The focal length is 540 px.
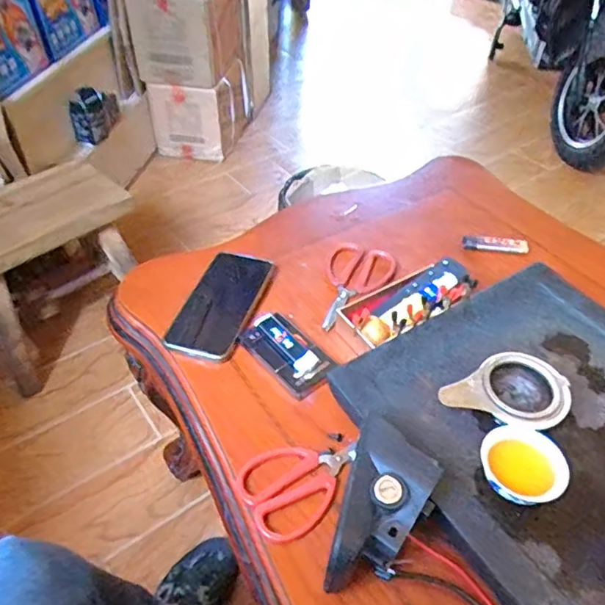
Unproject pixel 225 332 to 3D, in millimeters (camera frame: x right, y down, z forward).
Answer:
(-100, 38, 693)

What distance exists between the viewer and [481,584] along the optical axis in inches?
16.26

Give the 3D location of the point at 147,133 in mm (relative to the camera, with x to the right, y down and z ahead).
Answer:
(-467, -508, 1620)

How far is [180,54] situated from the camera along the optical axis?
1.421 meters

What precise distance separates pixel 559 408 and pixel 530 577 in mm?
142

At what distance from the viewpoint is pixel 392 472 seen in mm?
406

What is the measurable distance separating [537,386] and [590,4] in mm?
1441

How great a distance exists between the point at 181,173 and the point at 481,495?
1.463 m

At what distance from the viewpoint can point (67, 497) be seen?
3.256 ft

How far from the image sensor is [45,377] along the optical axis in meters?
1.149

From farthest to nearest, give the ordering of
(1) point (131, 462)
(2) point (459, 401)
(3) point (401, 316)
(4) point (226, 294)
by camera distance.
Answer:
(1) point (131, 462) > (4) point (226, 294) > (3) point (401, 316) > (2) point (459, 401)

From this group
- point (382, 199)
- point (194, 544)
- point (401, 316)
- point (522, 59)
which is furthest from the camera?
point (522, 59)

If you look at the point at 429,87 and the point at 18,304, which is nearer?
the point at 18,304

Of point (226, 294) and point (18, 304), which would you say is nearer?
point (226, 294)

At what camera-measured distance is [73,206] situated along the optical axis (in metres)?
1.049

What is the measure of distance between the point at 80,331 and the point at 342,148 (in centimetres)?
164.6

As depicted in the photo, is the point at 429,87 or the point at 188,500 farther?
the point at 429,87

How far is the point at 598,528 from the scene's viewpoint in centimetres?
41.4

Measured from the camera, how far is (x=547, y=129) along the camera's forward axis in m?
1.755

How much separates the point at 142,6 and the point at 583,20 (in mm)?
1215

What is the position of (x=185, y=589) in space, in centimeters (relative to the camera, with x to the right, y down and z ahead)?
(-17.7, 43.6, 81.7)

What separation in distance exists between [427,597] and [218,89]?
145.3 cm

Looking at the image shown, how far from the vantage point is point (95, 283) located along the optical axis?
3.985ft
